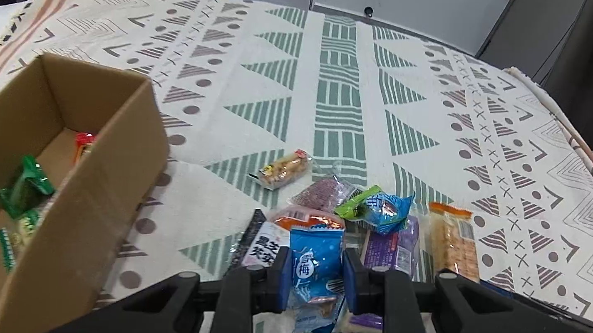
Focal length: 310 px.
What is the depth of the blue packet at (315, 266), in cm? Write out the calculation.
Real size ≈ 3.5 cm
Edges: (315, 303), (317, 228)
Size in pixels = √((317 − 315)² + (303 − 228)²) = 75 px
Distance from the camera = focal length × real size ÷ size in pixels = 310 × 3.5 ÷ 75 = 14.5 cm
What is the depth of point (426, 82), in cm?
42.7
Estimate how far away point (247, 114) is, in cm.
31.8
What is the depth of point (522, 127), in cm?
42.3
